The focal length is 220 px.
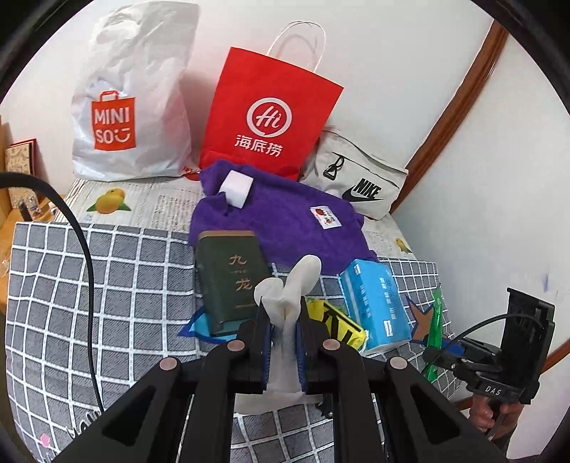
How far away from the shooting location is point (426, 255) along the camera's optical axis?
2.284ft

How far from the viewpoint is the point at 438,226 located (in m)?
0.647

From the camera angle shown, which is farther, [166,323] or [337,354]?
[166,323]

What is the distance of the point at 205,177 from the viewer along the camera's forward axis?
407 mm

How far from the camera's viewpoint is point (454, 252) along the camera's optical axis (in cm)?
59.0

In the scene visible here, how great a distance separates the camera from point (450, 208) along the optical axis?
1.967 feet

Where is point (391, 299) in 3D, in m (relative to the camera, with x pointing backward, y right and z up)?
(-0.329, 0.186, -0.087)

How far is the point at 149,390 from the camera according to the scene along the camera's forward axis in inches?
1.93

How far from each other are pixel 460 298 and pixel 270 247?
70.2cm

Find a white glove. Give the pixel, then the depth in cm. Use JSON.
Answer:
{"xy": [285, 310], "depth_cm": 9.6}

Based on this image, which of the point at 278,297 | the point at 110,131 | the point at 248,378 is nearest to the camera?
the point at 248,378

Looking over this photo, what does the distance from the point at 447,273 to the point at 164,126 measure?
35.25 inches

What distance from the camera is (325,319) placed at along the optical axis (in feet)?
0.930

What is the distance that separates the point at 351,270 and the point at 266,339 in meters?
0.317

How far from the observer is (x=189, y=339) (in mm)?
226

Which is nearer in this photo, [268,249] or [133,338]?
[133,338]

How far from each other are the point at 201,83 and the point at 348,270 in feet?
1.674

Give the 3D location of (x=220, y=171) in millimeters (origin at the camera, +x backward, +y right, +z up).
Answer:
(-408, -122, 151)
